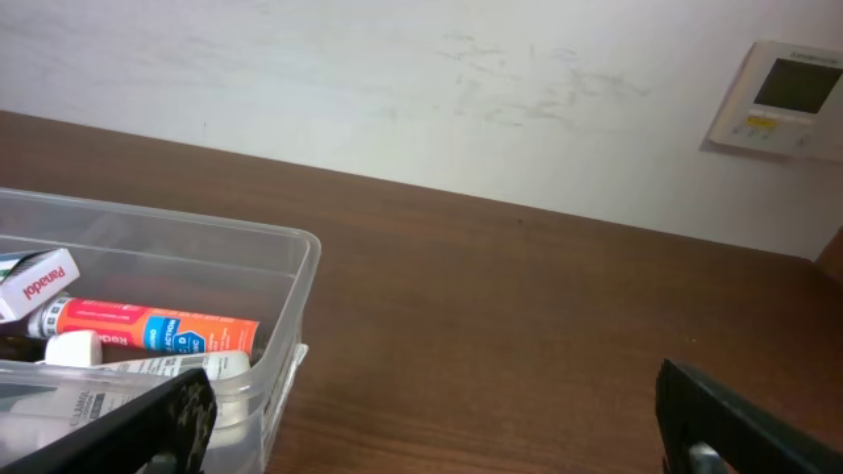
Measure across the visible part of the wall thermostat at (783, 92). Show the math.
Physical span ≈ 12.6 cm
Edge pixels: (775, 151), (791, 45)
Apparent span = √((791 − 775)² + (151 − 45)²) = 107 px
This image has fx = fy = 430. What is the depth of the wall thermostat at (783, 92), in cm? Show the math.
Distance from the camera = focal length × physical span / apparent span = 430 × 12.6 / 107 = 50.6 cm
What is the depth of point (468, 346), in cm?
35.6
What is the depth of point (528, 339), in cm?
37.6
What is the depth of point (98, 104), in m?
0.612
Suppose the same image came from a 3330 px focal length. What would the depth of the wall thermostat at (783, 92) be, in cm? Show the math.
Distance from the camera = focal length × physical span / apparent span = 3330 × 12.6 / 107 = 392.1 cm
